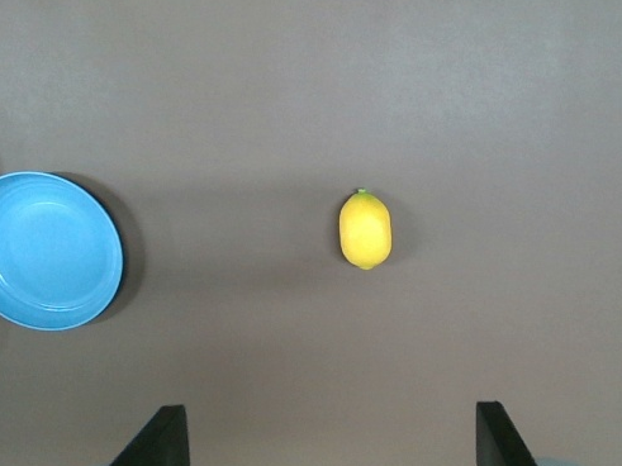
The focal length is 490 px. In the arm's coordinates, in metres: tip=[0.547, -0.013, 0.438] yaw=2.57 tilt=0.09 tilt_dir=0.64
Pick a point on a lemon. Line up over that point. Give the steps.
Lemon: pixel (365, 231)
Going straight down, the gripper lands at: (363, 215)
Offset right in the picture ≈ 0.001 m
Offset up in the picture ≈ -0.017 m
Picture right, in the arm's axes = (cos(yaw), sin(yaw)) = (cos(2.57), sin(2.57)) = (-0.841, 0.541)
Picture up, in the arm's axes = (-sin(yaw), cos(yaw)) = (-0.541, -0.841)
Move = offset right × picture right + offset up × picture up = 0.001 × (-0.841, 0.541) + (-0.017) × (-0.541, -0.841) = (0.008, 0.015) m
Target = tip + move = (0.547, -0.013) + (0.008, 0.015) = (0.555, 0.002) m
Distance to move = √(0.008² + 0.015²) = 0.017 m
Lined up already (within 0.02 m)? 0.017 < 0.02, so yes
